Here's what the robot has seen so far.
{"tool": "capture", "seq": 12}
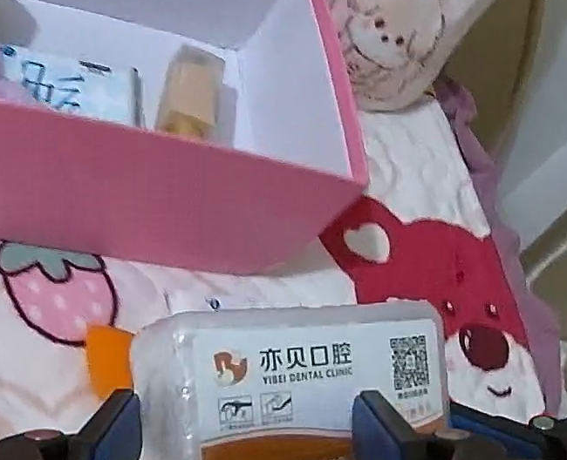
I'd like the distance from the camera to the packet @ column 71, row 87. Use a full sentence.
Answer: In camera coordinates, the packet @ column 71, row 87 has a depth of 14.9 inches.
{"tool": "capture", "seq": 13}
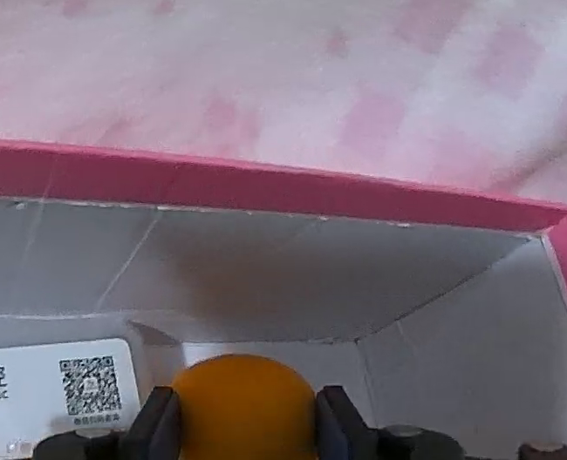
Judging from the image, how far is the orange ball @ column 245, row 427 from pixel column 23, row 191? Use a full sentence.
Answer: The straight-line distance between the orange ball @ column 245, row 427 and pixel column 23, row 191 is 3.0 inches.
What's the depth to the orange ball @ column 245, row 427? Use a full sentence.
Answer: The orange ball @ column 245, row 427 has a depth from the camera of 5.7 inches.
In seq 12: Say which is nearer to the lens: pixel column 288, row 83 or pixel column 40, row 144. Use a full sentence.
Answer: Between pixel column 288, row 83 and pixel column 40, row 144, the lens is nearest to pixel column 40, row 144.
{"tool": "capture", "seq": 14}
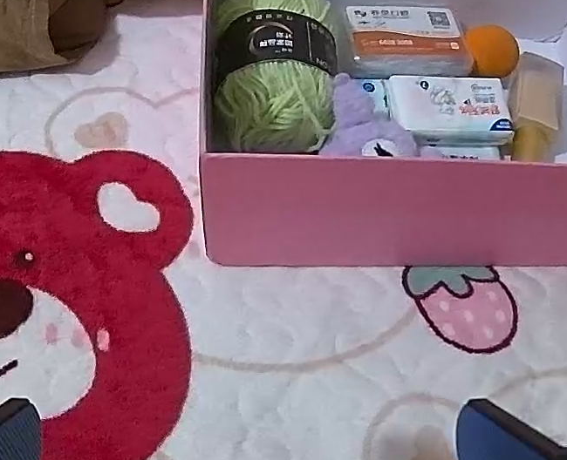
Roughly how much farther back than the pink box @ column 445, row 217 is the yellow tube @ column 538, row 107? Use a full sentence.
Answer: The depth offset of the yellow tube @ column 538, row 107 relative to the pink box @ column 445, row 217 is 3.2 inches.
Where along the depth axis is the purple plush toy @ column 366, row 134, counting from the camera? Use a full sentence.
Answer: The purple plush toy @ column 366, row 134 sits 14.2 inches from the camera.
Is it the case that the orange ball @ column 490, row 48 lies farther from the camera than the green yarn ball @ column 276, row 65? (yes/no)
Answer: yes
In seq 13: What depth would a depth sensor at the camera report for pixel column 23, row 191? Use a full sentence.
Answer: The distance between the lens and pixel column 23, row 191 is 3.8 inches.
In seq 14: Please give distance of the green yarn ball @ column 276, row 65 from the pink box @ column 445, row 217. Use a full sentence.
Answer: The distance of the green yarn ball @ column 276, row 65 from the pink box @ column 445, row 217 is about 4.9 inches.
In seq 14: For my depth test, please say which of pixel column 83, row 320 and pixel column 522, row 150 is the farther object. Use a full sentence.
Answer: Of pixel column 83, row 320 and pixel column 522, row 150, the more distant from the viewpoint is pixel column 522, row 150.
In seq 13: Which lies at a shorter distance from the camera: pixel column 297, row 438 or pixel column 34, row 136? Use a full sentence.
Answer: From the camera's viewpoint, the closer of pixel column 297, row 438 and pixel column 34, row 136 is pixel column 34, row 136.
